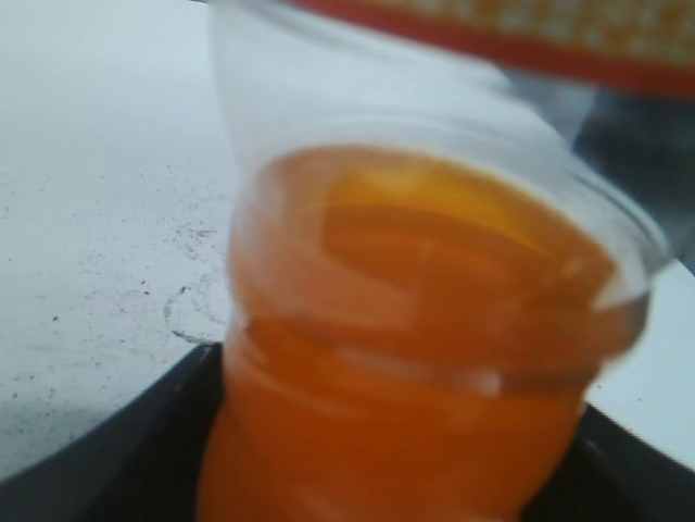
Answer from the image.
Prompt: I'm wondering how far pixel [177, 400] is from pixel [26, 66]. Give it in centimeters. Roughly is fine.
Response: 29

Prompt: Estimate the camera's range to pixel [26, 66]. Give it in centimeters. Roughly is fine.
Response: 30

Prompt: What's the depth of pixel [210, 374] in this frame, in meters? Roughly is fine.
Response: 0.11

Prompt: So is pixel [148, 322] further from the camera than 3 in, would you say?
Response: Yes

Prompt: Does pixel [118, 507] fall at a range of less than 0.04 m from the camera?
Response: No

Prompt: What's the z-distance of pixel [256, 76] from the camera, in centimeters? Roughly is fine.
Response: 34

